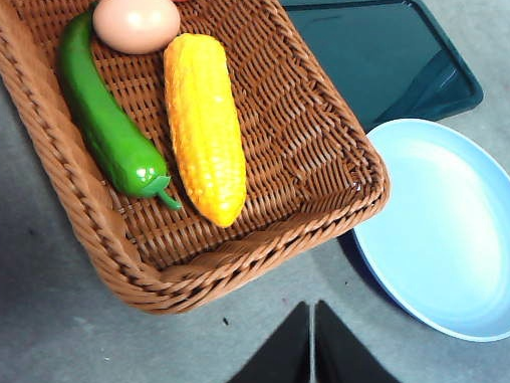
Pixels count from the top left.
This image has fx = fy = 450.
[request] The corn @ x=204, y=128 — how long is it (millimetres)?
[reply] 134 millimetres
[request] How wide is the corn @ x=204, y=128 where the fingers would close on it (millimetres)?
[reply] 43 millimetres
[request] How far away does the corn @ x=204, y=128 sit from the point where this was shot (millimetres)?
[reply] 286 millimetres
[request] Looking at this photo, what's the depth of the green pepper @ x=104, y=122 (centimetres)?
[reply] 27.2 centimetres
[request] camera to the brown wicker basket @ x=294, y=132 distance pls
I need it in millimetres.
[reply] 347 millimetres
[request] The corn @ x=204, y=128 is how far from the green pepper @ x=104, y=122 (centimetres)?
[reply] 5.7 centimetres
